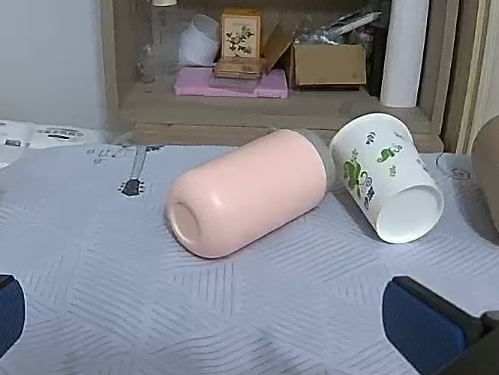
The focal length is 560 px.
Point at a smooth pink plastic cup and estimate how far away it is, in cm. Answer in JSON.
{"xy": [226, 203], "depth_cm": 35.0}
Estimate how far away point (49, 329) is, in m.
0.304
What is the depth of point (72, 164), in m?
0.486
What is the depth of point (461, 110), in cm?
72.9
